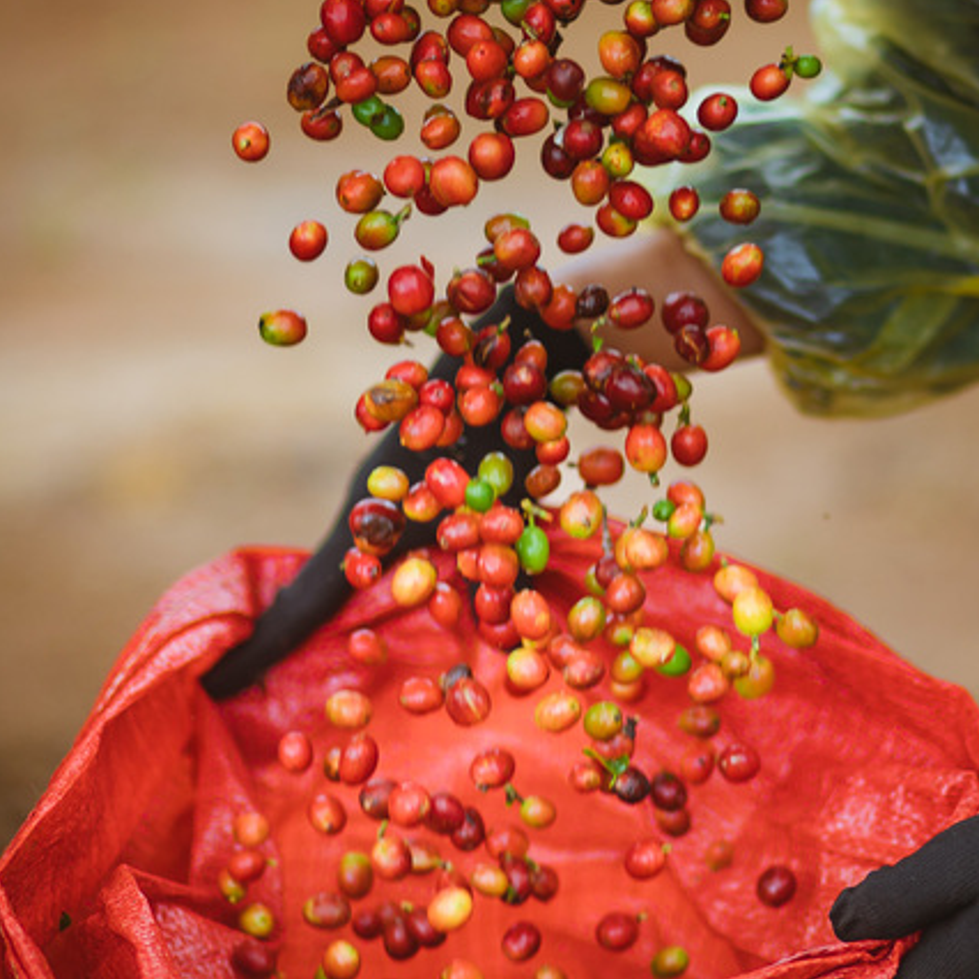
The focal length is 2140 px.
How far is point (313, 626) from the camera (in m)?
0.820
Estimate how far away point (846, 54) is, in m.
0.906
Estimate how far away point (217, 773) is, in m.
0.800
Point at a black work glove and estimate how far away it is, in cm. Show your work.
Location: (336, 543)
Edge pixels: (212, 695), (548, 327)
Apparent size = √((548 - 212)² + (695 - 327)²) = 498 px
True size ≈ 19.0 cm
Depth = focal length · true size / apparent size = 2140 · 19.0 / 498 = 81.6 cm
